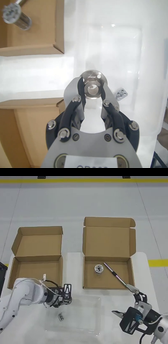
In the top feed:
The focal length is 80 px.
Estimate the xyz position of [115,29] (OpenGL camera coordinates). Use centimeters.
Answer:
(9.2, 16.3, -21.7)

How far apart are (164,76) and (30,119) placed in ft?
1.551

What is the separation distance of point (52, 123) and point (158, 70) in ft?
1.045

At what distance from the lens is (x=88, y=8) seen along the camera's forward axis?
8.40 inches

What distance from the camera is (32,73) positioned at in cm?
24.2

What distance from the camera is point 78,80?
11.9 cm

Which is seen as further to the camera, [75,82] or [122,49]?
[122,49]

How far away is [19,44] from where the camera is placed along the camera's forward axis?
0.229m

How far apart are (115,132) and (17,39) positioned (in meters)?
0.339

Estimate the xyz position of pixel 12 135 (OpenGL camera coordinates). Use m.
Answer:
(-0.251, -0.178, -0.249)

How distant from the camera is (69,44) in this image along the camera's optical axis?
228 millimetres

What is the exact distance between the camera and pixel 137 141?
2.31 inches

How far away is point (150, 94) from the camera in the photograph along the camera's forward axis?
0.234 metres

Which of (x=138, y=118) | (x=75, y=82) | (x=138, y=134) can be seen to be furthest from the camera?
(x=138, y=118)

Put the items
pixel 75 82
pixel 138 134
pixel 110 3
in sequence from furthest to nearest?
1. pixel 110 3
2. pixel 75 82
3. pixel 138 134

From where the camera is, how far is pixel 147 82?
230mm

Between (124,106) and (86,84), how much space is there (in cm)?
18.5

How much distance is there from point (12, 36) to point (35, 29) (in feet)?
0.268

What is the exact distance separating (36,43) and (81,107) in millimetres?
246

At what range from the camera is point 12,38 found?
0.227 meters

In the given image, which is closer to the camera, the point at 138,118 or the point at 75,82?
the point at 75,82

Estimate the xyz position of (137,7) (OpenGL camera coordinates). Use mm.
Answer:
(162, 231, -202)

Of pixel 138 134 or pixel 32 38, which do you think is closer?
pixel 138 134
